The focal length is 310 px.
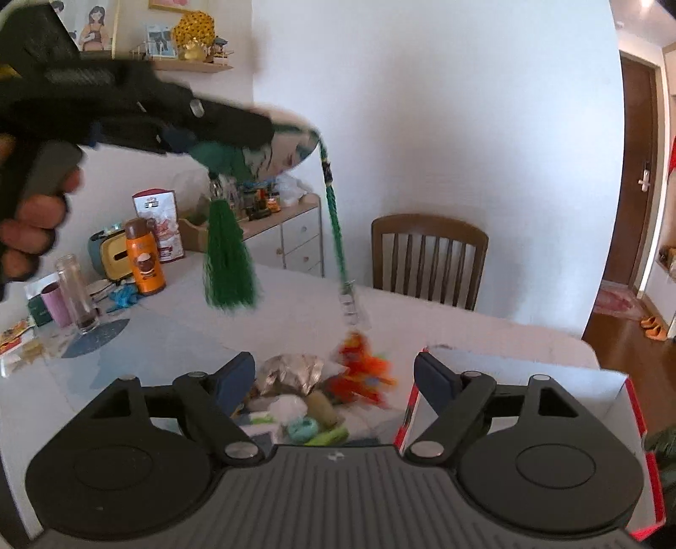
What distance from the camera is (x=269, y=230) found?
1.12 metres

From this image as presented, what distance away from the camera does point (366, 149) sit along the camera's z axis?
122.6 centimetres

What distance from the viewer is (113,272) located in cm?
74.3

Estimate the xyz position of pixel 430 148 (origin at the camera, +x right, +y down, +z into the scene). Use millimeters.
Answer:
(368, -514, 1109)

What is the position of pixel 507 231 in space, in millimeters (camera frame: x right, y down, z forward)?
(676, -198, 1097)

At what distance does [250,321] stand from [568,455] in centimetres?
60.1

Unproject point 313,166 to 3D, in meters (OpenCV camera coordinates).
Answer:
(-0.098, -0.519, 1.361)

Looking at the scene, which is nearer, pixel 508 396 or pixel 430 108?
pixel 508 396

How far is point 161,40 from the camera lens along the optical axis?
0.73 m

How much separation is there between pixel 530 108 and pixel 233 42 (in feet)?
4.25

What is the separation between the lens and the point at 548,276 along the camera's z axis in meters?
1.08

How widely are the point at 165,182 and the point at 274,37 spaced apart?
33.86 inches

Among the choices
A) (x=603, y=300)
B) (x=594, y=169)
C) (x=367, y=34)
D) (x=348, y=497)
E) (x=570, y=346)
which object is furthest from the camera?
(x=603, y=300)

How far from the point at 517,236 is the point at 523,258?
0.307 feet

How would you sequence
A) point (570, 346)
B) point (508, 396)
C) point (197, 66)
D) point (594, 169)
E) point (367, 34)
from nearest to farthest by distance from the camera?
1. point (508, 396)
2. point (570, 346)
3. point (594, 169)
4. point (197, 66)
5. point (367, 34)

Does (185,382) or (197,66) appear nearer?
(185,382)

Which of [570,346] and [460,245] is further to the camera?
[460,245]

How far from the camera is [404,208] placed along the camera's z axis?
4.145ft

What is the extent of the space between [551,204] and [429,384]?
1202mm

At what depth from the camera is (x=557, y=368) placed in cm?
29.0

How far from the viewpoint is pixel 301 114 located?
4.195 ft

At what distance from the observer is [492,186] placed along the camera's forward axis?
105.7cm

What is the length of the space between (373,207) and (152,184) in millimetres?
899
